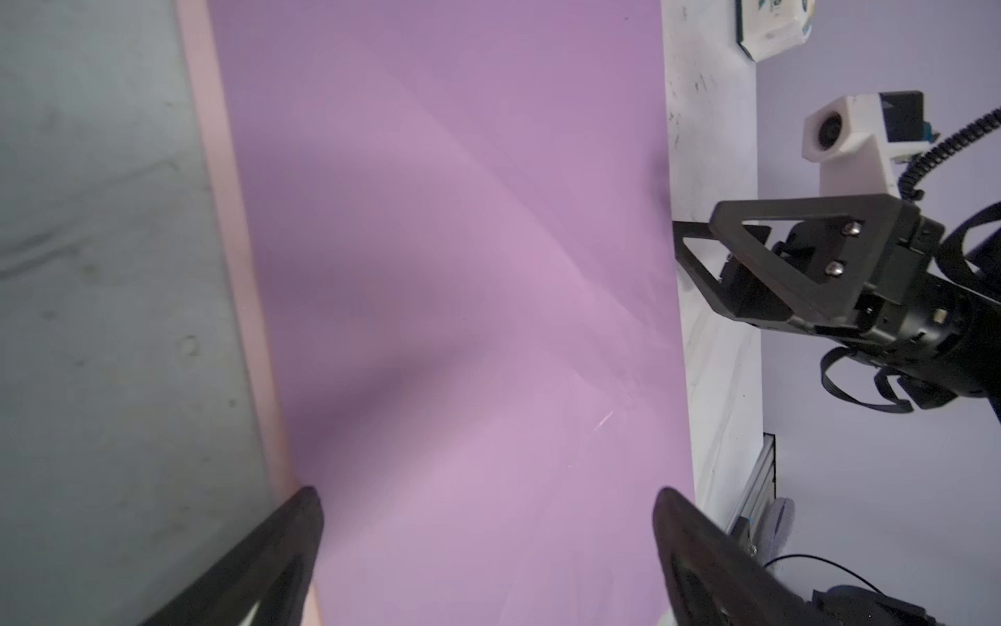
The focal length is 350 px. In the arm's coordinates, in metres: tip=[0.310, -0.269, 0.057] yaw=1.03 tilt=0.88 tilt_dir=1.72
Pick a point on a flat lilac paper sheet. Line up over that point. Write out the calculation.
Flat lilac paper sheet: pixel (460, 244)
Going straight down, the gripper lands at: (412, 470)
Error right in the image ~ 0.017 m
Error up in the image ~ 0.075 m
Image right, in the arm's axes = (cos(yaw), sin(yaw)) = (cos(1.03), sin(1.03)) = (0.515, 0.857)
Image up, in the arm's axes = (-sin(yaw), cos(yaw)) = (-0.857, 0.515)
Move = error right * image right + error up * image up = 0.017 * (0.515, 0.857) + 0.075 * (-0.857, 0.515) = (-0.056, 0.053) m
New position = tip + move = (0.310, -0.269) + (-0.056, 0.053) = (0.254, -0.216) m
Length of the move = sqrt((-0.056)**2 + 0.053**2) = 0.077 m
Lined up to begin with (within 0.02 m)? 0.077 >= 0.02, so no
